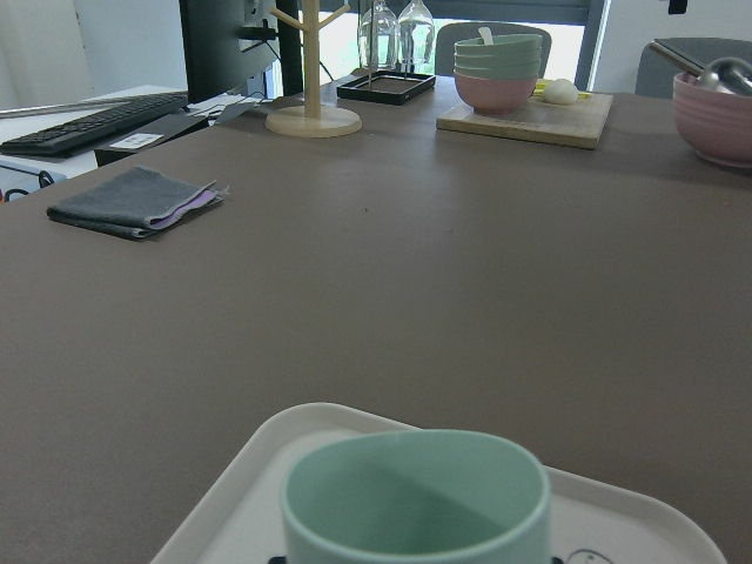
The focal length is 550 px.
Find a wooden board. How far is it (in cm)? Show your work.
Location: (572, 126)
Opposite edges: (436, 121), (604, 121)
Size in pixels = 604 - 436 = 168 px
Actual size ~ 26.1 cm
Distance from the camera = focal length * actual size / size in pixels = 550 * 26.1 / 168 = 85.4 cm
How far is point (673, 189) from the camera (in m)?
0.644
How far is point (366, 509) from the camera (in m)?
0.173
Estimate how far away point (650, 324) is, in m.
0.400
